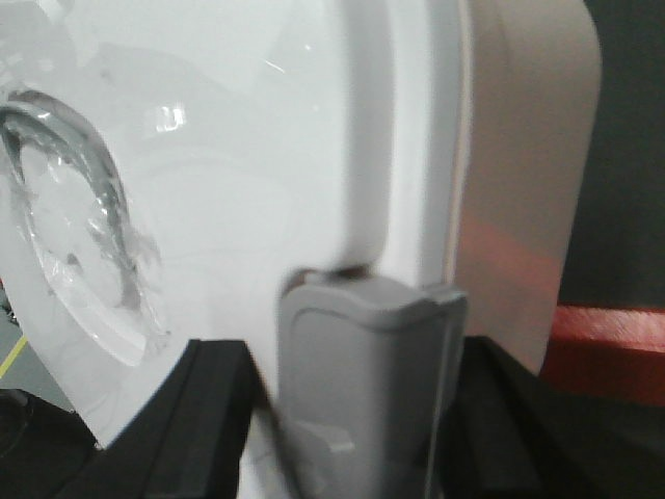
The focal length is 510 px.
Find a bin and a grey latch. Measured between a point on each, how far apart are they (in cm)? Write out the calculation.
Bin: at (230, 136), depth ≈ 9.4 cm
Grey latch: at (364, 406), depth ≈ 8.2 cm
Difference in the image plane ≈ 5.1 cm
Depth difference = 9.4 - 8.2 = 1.2 cm
Total distance = sqrt(difference in the image plane^2 + depth difference^2) = sqrt(5.1^2 + 1.2^2) = 5.2 cm
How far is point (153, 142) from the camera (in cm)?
11.3
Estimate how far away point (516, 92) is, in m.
0.087
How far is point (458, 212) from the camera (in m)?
0.084
